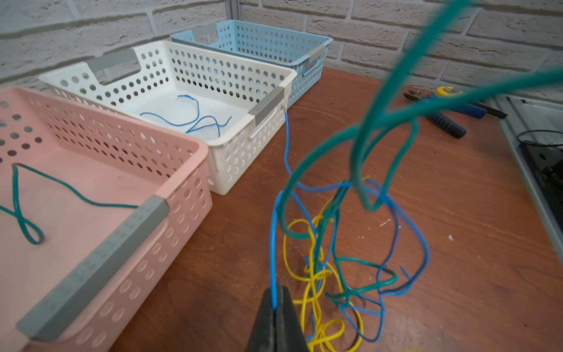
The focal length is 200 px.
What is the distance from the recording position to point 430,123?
37.9 centimetres

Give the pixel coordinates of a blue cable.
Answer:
(274,243)

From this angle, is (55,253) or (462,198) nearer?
(55,253)

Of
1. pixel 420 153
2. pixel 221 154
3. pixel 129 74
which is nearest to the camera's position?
pixel 221 154

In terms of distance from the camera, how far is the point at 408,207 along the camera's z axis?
0.247 metres

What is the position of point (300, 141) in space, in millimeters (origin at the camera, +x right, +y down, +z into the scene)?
(37, -59, 323)

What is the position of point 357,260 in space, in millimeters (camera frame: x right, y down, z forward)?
(81, 75, 199)

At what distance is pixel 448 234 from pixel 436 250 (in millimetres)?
32

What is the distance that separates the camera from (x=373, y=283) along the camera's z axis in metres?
0.185

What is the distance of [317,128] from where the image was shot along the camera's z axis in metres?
0.349

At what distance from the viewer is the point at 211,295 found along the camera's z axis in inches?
6.82

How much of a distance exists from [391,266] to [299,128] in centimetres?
23.8

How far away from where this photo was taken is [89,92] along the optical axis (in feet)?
0.979

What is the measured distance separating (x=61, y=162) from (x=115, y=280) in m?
0.250

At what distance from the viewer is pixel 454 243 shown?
21.7 cm

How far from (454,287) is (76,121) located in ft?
1.431

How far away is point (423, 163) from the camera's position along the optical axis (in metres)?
0.302

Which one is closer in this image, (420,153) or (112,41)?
(420,153)
